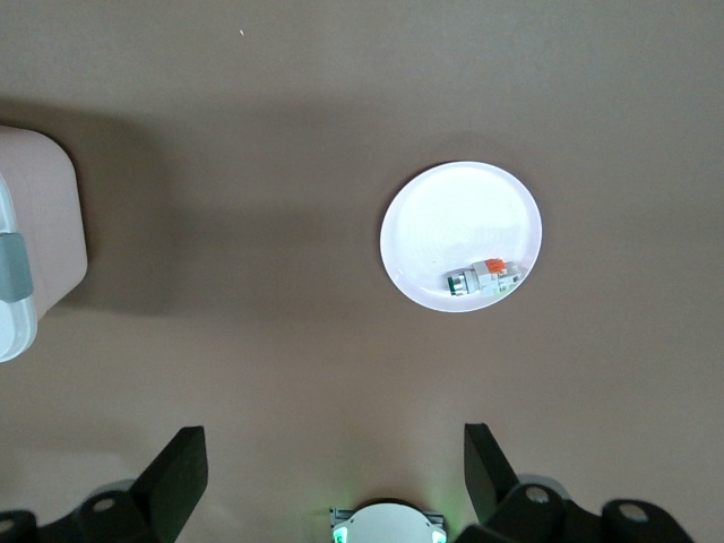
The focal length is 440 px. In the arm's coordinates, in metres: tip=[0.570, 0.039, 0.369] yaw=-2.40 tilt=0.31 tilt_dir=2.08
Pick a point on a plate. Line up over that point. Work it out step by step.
Plate: at (464, 214)
Going straight down, the gripper lands at: (375, 194)
Error right in the image ≈ 0.104 m
Error up in the image ≈ -0.022 m
Image right, in the arm's axes = (cos(yaw), sin(yaw)) = (cos(-2.40), sin(-2.40)) = (-0.737, -0.675)
Image up, in the arm's axes = (-sin(yaw), cos(yaw)) = (0.675, -0.737)
Move = error right × image right + error up × image up = 0.104 × (-0.737, -0.675) + (-0.022) × (0.675, -0.737) = (-0.091, -0.054) m
New position = tip + move = (0.570, 0.039) + (-0.091, -0.054) = (0.479, -0.015) m
Distance to move = √((-0.091)² + (-0.054)²) = 0.106 m
Lined up to begin with (within 0.02 m)? 0.106 ≥ 0.02, so no
